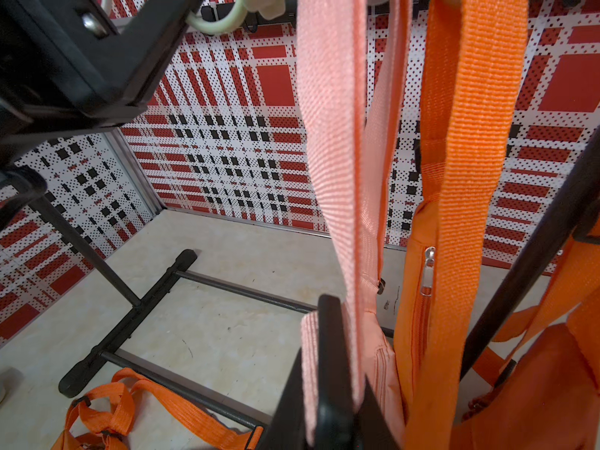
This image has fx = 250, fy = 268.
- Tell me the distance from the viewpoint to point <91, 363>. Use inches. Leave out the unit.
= 19.2
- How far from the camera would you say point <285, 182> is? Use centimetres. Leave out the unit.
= 65.3
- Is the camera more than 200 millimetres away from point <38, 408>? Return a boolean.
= true
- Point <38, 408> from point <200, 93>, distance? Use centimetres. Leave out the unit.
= 61.2
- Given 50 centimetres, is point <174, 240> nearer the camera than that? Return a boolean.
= false
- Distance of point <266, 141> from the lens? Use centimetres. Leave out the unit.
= 59.5
